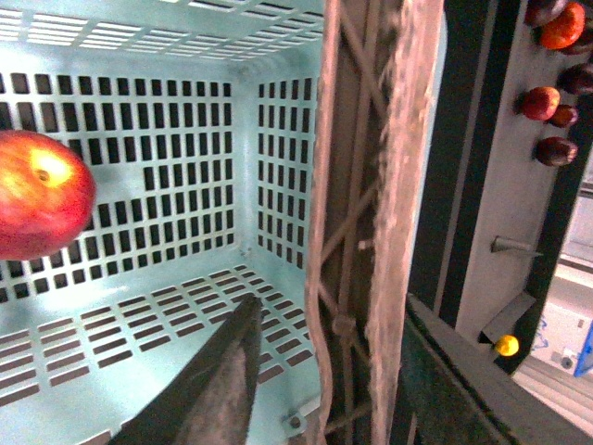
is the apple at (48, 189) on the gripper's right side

nope

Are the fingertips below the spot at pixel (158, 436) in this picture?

nope

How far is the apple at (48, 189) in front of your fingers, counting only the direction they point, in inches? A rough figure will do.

approximately 5 inches

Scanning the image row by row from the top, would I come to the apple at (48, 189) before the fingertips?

yep

